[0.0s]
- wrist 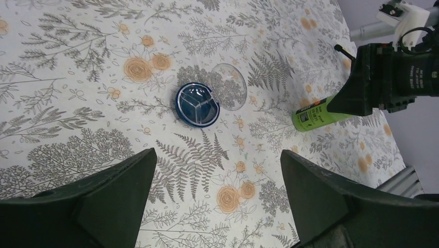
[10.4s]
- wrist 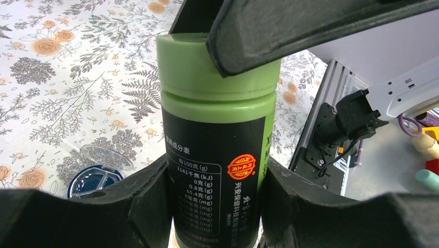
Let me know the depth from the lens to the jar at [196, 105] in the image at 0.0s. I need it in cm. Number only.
35.3
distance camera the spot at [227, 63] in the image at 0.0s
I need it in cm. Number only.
42.1
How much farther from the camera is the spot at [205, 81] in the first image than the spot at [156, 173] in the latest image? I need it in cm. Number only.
28.3
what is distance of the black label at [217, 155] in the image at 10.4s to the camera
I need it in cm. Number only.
8.5
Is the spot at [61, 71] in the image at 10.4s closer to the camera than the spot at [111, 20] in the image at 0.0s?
no
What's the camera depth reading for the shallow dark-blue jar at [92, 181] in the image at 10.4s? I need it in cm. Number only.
33.2
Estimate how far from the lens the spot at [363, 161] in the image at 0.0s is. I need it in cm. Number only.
56.6
